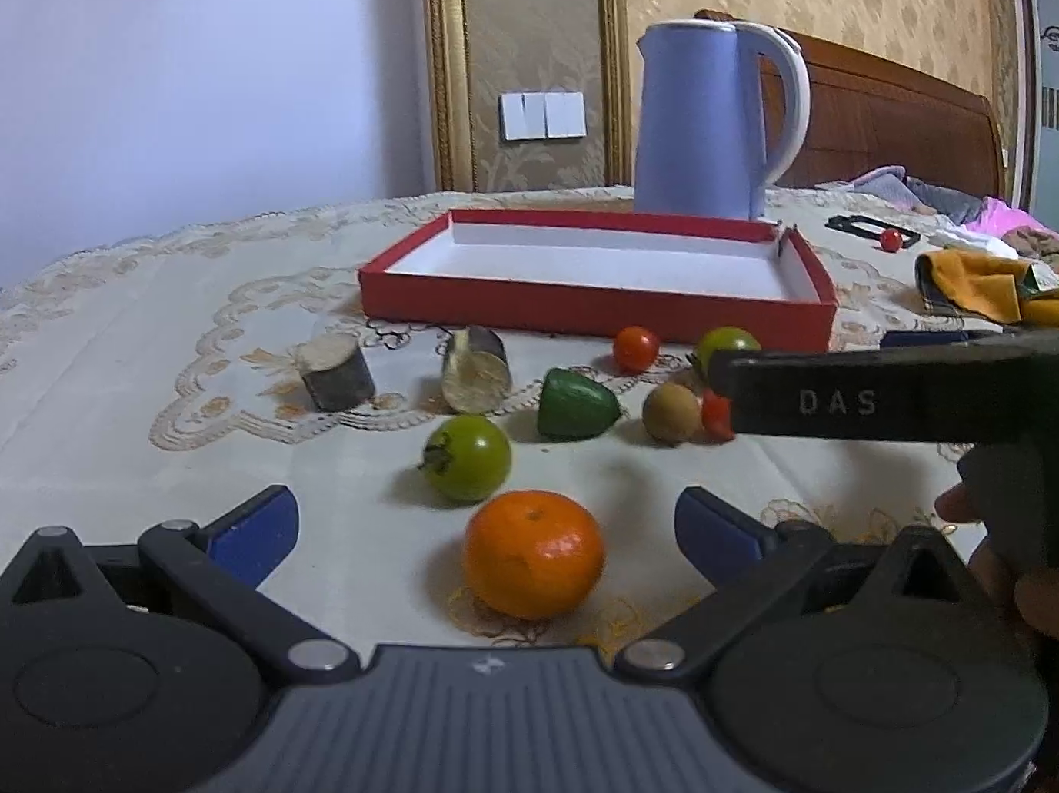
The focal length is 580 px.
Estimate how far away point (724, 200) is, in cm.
54.6
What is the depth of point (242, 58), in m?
0.888
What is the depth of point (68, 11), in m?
0.710
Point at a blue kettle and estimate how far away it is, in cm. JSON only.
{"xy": [701, 151], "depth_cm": 53.0}
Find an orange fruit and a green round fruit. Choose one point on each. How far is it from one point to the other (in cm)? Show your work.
Orange fruit: pixel (534, 550), depth ≈ 15.9 cm
Green round fruit: pixel (466, 456), depth ≈ 20.9 cm
Gap across the image ≈ 2.9 cm
Depth gap = 20.9 - 15.9 = 5.0 cm
Distance = sqrt(gap across the image^2 + depth gap^2) = sqrt(2.9^2 + 5.0^2) = 5.8 cm
